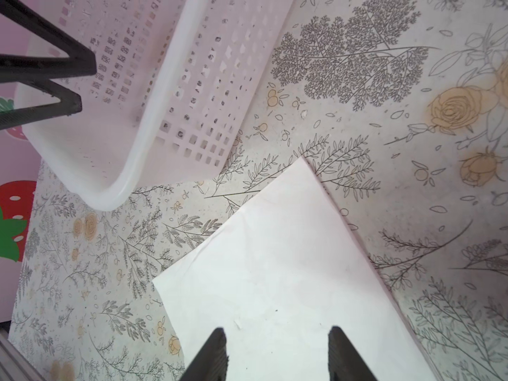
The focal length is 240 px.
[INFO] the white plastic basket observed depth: 13 centimetres
